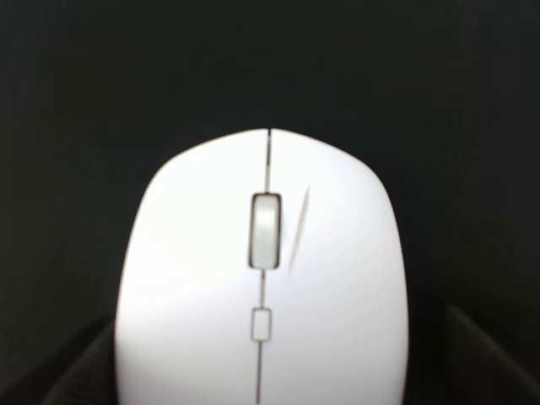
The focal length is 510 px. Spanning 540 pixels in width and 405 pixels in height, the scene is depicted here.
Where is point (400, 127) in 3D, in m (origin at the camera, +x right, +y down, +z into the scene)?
(0.036, -0.021, 0.143)

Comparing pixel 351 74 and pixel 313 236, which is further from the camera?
pixel 351 74

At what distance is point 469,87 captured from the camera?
0.470 ft

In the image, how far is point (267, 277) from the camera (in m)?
0.10

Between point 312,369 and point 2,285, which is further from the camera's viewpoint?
point 2,285

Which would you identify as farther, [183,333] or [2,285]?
[2,285]

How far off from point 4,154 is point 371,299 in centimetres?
10.6

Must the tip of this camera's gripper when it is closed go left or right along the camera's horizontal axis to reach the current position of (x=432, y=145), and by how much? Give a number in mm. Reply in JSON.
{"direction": "right", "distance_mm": 42}

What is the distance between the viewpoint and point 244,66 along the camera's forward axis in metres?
0.14

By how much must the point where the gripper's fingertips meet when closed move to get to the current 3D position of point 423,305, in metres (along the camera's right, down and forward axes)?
(0.039, -0.002, 0.020)

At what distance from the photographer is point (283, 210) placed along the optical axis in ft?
0.35

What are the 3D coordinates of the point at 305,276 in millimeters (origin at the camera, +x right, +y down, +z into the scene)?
(7, 14, 102)

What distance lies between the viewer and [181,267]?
10.3cm

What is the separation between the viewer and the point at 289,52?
144 millimetres

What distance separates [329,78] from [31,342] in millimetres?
109

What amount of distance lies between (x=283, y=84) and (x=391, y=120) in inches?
1.23

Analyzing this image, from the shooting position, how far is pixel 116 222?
141 millimetres

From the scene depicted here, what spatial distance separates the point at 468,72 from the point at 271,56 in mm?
55

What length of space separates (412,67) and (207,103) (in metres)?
0.06

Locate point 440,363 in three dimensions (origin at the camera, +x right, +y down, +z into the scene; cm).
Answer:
(4.3, 4.1, 13.2)

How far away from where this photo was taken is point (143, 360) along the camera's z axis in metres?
0.10

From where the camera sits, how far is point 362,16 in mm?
145

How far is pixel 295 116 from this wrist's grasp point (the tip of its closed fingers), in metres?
0.06
